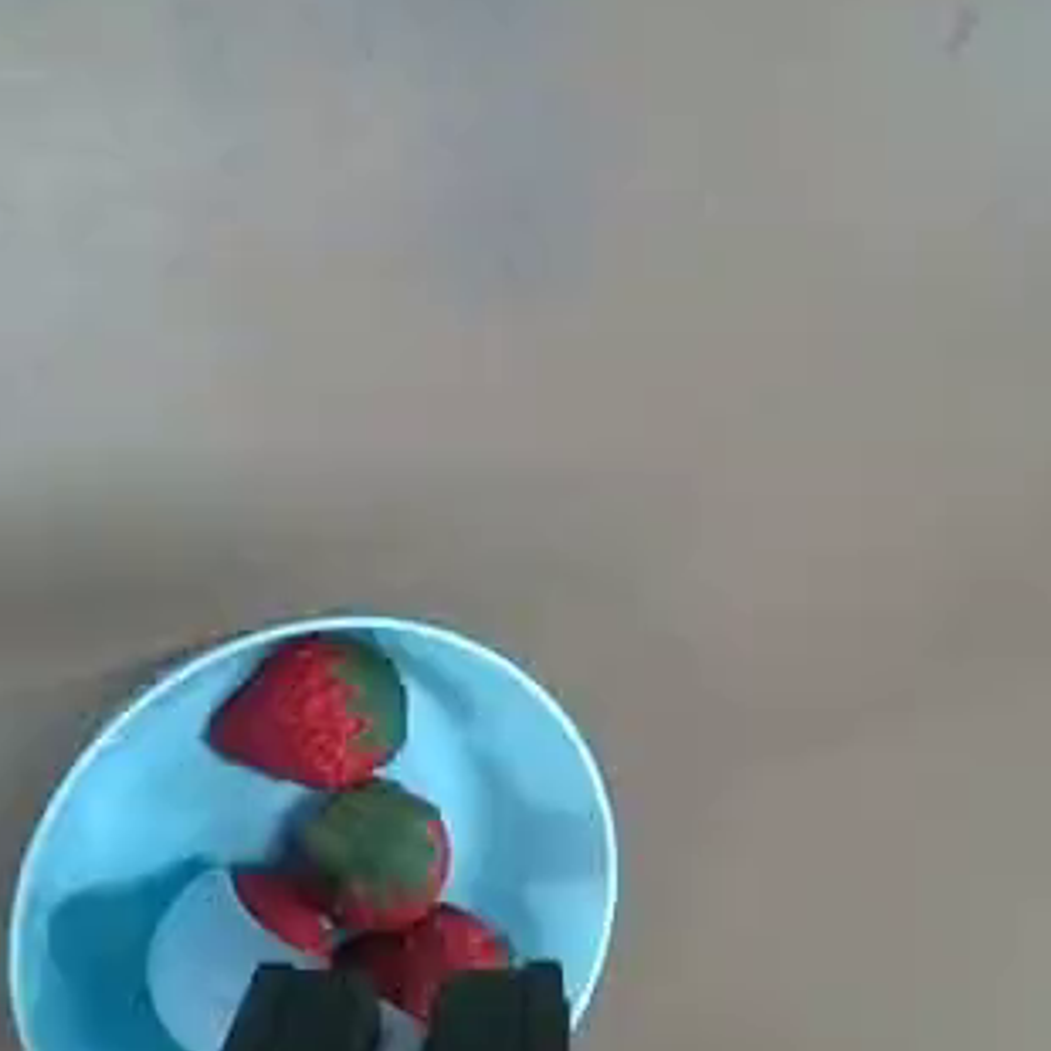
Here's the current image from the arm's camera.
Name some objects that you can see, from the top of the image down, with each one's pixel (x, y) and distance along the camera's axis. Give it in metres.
1. red strawberry: [320, 710]; 0.254 m
2. red strawberry: [381, 849]; 0.259 m
3. red strawberry: [411, 967]; 0.266 m

